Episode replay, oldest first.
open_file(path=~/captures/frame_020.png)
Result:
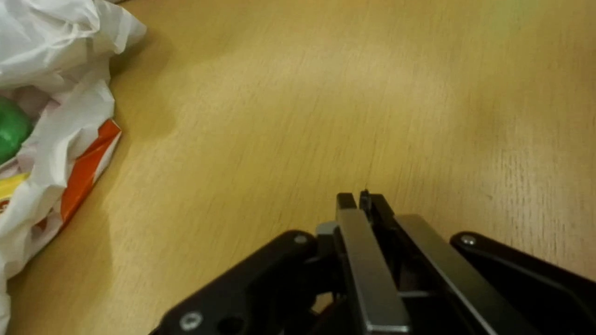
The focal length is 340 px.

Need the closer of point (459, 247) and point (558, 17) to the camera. Point (459, 247).
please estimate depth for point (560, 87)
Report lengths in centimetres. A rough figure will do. 32 centimetres.
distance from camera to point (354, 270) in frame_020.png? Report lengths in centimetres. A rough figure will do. 9 centimetres.
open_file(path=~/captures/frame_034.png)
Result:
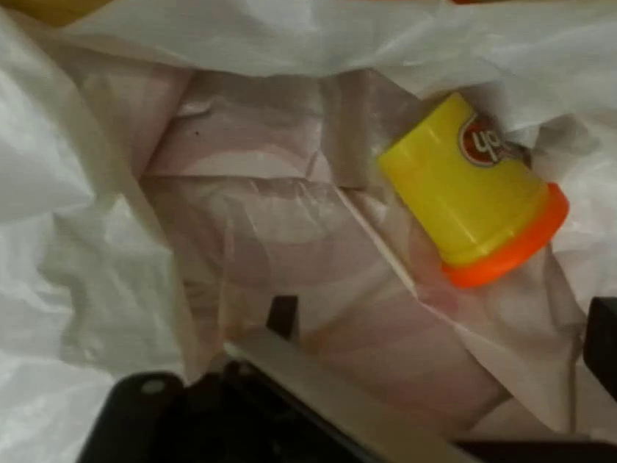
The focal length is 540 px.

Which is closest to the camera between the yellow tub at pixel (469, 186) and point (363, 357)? The yellow tub at pixel (469, 186).
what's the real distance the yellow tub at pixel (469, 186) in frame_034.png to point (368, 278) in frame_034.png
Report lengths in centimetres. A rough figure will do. 7 centimetres.
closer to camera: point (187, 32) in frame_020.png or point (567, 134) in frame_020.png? Point (567, 134) in frame_020.png.
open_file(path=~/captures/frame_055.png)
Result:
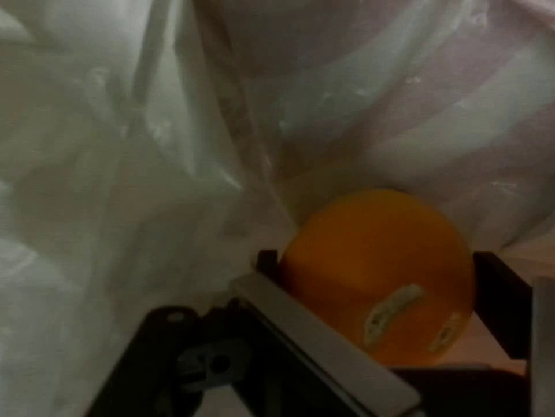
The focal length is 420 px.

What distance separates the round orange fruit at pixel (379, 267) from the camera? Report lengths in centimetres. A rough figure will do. 13 centimetres.
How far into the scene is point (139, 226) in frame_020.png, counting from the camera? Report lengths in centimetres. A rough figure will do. 31 centimetres.
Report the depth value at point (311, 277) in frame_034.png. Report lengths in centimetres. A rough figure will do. 24 centimetres.
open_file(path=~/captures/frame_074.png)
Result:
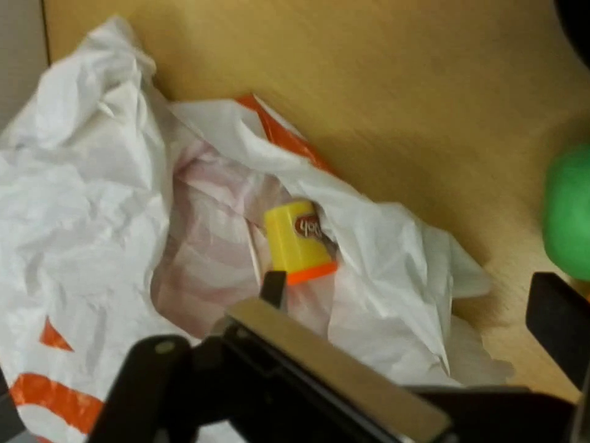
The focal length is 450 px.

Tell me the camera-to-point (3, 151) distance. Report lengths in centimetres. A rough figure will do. 33 centimetres.
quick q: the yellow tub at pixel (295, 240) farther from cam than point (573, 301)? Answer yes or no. Yes.
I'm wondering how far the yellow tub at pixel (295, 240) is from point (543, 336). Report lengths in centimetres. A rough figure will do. 20 centimetres.
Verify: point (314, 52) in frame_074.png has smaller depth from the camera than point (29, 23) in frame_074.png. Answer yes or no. Yes.
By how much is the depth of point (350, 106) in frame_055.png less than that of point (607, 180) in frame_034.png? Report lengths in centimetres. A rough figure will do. 3 centimetres.
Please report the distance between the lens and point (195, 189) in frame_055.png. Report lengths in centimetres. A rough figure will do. 19 centimetres.
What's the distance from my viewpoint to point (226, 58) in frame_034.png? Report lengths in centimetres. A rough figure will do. 17 centimetres.
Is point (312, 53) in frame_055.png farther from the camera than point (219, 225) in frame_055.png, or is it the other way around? Point (219, 225) in frame_055.png.
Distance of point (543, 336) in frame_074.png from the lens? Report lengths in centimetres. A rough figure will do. 15 centimetres.
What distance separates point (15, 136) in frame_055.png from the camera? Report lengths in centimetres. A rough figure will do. 18 centimetres.
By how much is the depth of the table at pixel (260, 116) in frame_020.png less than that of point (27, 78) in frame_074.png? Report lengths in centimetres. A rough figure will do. 8 centimetres.
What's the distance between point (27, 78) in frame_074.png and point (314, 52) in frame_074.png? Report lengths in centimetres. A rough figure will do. 27 centimetres.
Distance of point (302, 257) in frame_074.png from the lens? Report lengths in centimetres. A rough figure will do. 32 centimetres.
